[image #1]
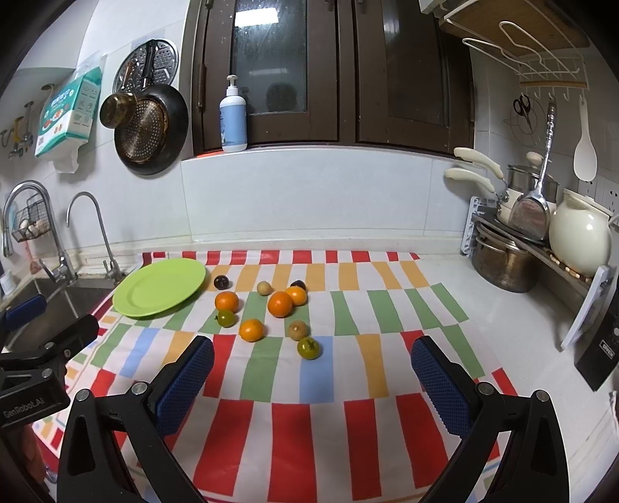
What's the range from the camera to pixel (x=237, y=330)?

0.333 m

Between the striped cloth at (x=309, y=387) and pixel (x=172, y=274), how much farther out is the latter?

0.217 m

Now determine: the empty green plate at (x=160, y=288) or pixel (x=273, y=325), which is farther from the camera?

The empty green plate at (x=160, y=288)

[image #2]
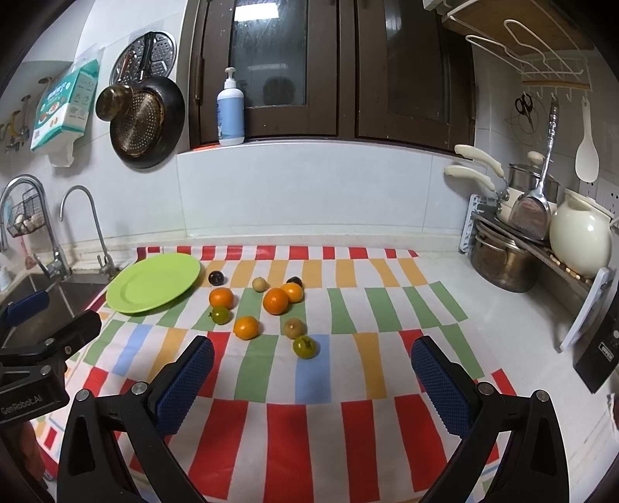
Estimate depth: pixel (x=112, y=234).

0.500 m

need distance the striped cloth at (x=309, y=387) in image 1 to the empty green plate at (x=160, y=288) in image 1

0.364 m

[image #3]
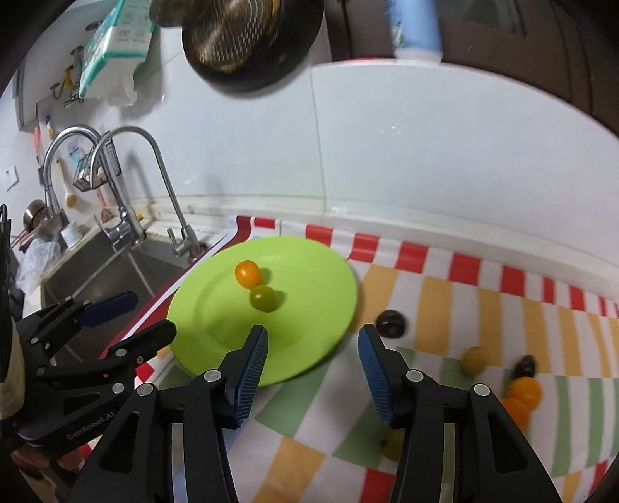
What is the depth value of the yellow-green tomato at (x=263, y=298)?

0.243 m

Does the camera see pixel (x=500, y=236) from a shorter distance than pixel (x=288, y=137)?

Yep

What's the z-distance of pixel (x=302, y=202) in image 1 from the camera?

0.513 m

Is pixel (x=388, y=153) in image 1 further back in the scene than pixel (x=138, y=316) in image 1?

Yep

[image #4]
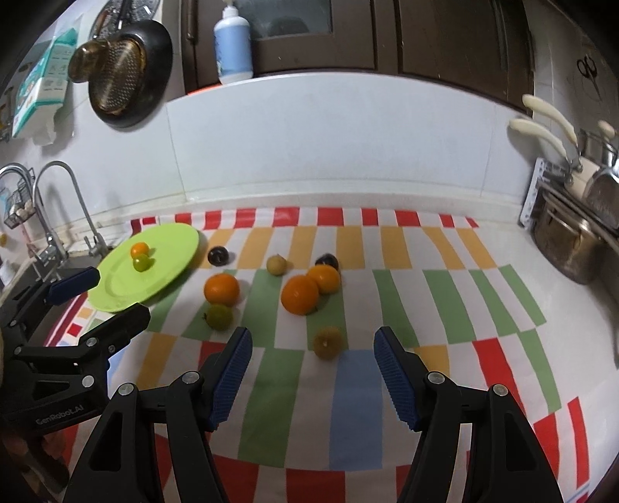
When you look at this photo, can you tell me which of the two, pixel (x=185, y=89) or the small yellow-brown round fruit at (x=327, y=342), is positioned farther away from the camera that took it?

Pixel (x=185, y=89)

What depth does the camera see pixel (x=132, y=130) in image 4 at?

0.303 m

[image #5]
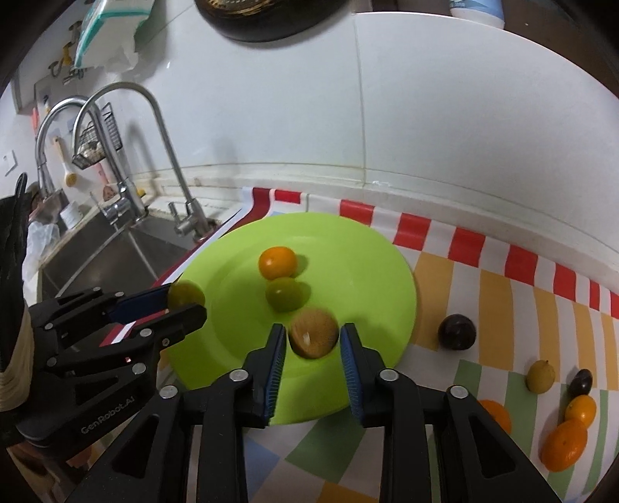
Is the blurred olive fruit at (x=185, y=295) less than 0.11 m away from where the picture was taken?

Nope

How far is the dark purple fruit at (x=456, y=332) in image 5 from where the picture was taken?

0.140 m

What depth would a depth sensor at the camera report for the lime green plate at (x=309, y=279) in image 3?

0.276 m

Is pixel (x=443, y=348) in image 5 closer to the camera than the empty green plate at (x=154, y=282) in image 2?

Yep

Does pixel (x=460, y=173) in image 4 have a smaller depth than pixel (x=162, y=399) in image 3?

Nope

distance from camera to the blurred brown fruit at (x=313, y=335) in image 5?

0.105 m

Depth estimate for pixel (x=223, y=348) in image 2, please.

0.287 m

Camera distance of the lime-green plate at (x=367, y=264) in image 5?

0.209 m

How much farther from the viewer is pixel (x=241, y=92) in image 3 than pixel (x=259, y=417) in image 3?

0.093 m

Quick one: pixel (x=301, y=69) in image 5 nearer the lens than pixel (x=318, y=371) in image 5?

Nope

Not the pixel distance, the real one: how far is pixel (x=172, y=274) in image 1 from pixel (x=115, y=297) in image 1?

0.148 m

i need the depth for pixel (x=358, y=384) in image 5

0.073 m

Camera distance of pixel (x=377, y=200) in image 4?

0.384 m

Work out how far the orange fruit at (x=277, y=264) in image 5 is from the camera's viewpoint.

0.206 m

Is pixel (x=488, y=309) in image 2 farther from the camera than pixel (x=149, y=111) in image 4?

Yep

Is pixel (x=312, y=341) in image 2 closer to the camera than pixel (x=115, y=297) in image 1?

Yep

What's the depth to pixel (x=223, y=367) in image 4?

0.081 m

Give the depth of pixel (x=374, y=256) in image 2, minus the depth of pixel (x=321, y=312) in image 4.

0.277 m

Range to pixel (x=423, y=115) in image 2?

0.469 m

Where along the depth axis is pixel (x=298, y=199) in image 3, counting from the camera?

0.343 m

